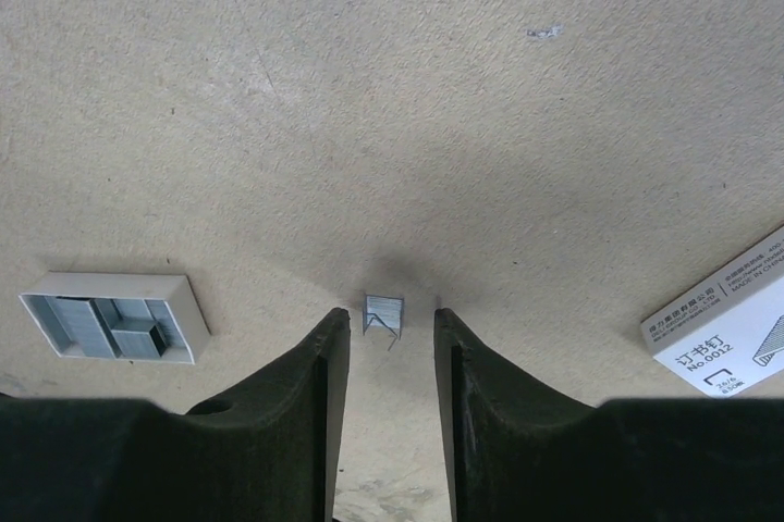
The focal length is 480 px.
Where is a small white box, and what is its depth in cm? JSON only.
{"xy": [142, 298], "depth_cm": 14.9}
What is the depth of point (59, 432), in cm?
3.3
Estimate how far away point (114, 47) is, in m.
0.118
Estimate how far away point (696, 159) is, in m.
0.116
